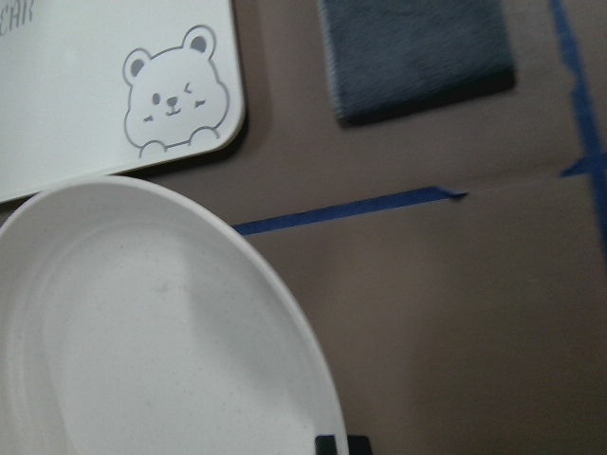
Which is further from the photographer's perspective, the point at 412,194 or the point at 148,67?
the point at 148,67

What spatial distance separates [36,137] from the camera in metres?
0.425

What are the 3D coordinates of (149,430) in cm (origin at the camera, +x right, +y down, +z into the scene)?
(-6.9, 9.1, 19.4)

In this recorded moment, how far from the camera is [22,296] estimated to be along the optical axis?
0.690ft

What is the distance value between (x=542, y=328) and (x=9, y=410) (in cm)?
29.1

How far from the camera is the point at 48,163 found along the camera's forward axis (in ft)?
1.368

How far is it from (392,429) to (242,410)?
0.153m

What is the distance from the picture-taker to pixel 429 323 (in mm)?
282

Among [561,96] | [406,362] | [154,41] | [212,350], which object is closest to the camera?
[212,350]

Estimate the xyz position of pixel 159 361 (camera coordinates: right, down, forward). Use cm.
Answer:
(-6.3, 5.9, 19.2)

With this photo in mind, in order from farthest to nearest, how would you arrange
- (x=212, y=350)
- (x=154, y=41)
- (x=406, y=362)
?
(x=154, y=41) > (x=406, y=362) > (x=212, y=350)

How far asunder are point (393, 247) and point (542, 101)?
124 mm

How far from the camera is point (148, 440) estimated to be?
0.195 m

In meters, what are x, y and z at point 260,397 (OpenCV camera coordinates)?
(-0.018, 0.068, 0.175)

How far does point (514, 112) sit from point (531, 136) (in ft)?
0.059

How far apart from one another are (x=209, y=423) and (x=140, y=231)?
0.282 feet

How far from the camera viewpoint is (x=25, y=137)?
432 mm

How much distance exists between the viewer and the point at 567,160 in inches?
9.89

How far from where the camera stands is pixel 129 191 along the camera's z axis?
7.15 inches

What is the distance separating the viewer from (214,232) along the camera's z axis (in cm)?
17.9

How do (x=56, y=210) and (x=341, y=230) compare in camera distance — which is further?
(x=341, y=230)

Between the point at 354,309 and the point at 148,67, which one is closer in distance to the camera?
the point at 354,309

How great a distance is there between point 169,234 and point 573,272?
22.3cm
